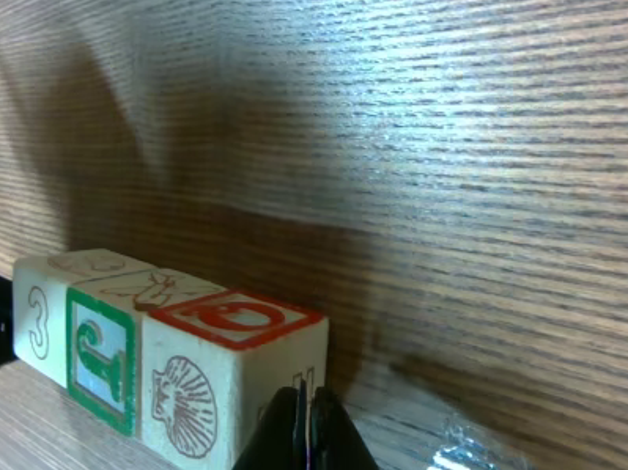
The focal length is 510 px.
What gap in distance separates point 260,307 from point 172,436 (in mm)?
32

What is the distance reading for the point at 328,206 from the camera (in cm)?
11.5

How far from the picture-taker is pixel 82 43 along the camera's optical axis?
0.546ft

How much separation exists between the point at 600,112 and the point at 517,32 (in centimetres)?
2.0

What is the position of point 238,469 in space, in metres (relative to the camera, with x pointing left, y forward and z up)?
(0.009, 0.064, -0.029)

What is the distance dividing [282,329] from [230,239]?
0.039 meters

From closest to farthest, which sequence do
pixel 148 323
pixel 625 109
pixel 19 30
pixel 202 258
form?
pixel 625 109, pixel 148 323, pixel 202 258, pixel 19 30

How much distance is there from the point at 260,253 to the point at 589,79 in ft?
0.263

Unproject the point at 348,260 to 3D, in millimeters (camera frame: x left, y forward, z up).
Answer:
(-8, 114, -6)

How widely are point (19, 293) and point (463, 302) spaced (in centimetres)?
11.4

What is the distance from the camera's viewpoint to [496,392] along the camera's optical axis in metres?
0.097

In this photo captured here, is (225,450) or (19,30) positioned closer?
(225,450)

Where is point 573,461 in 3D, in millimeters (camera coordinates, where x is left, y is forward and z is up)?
(-46, 91, -40)

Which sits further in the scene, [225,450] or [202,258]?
[202,258]

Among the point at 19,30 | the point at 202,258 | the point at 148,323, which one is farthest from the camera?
the point at 19,30

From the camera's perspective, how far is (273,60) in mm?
120

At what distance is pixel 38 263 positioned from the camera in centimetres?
13.4

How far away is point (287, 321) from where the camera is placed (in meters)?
0.109

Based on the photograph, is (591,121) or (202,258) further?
(202,258)

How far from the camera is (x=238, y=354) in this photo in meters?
0.091

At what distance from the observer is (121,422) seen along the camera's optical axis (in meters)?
0.110

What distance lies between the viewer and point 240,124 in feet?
0.421
